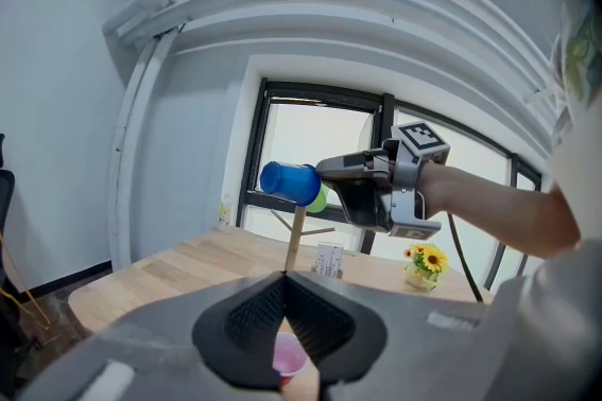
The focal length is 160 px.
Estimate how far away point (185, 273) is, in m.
0.405
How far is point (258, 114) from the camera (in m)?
1.086
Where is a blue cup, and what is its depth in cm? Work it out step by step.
Position in the image: (292, 182)
Endpoints: (262, 169), (319, 191)
Size in pixels = √((319 - 262)² + (191 - 169)²) = 61 px
Actual size ≈ 9.4 cm
Distance from the camera = focal length · actual size / size in pixels = 160 · 9.4 / 61 = 24.7 cm
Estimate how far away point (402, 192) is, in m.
0.166
